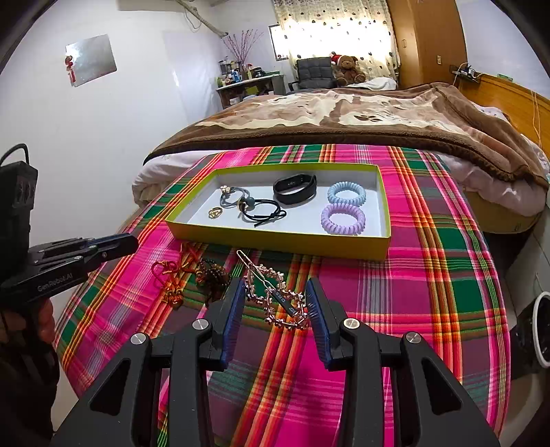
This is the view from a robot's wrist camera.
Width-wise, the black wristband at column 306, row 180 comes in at 6.1 cm.
